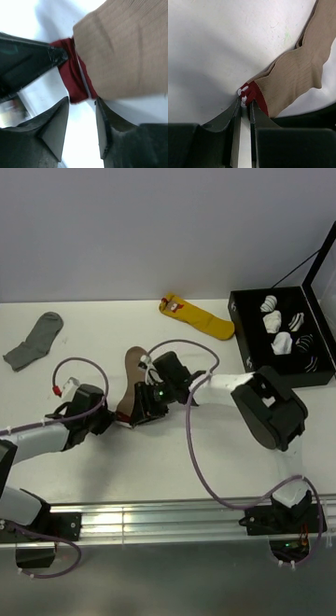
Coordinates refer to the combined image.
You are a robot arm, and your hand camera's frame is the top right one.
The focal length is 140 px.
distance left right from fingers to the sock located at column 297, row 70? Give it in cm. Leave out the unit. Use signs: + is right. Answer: 7.2
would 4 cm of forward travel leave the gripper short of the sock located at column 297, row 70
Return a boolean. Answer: True
